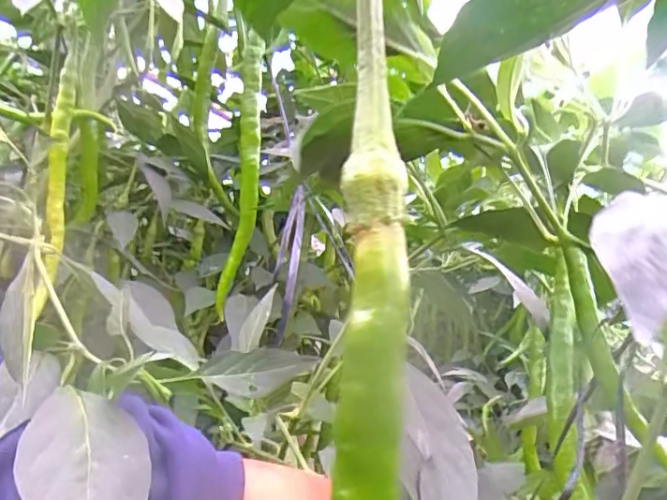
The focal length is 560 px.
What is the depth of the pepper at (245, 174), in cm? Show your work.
Edge pixels: (253, 30), (222, 316)
Real span ≈ 25.4 cm
Apparent span = √((253 - 222)² + (316 - 30)²) = 288 px
Depth = focal length · real span / apparent span = 560 · 25.4 / 288 = 49.4 cm
